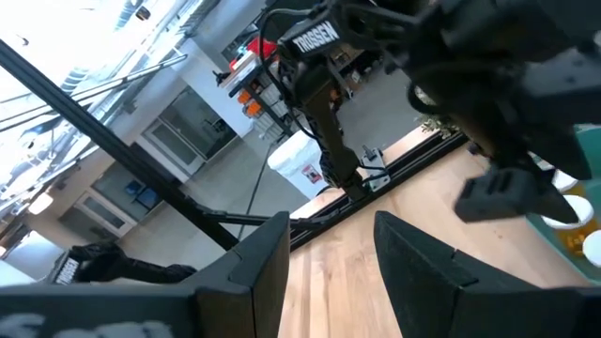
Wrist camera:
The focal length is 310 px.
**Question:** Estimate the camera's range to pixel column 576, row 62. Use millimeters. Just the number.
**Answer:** 207

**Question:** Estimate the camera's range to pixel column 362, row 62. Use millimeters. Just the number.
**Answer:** 4427

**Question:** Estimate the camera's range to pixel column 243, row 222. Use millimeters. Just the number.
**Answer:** 779

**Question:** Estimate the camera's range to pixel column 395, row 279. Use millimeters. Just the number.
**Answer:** 86

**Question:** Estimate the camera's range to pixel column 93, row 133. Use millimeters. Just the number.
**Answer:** 669

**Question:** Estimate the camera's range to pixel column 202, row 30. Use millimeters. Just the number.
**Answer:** 4864

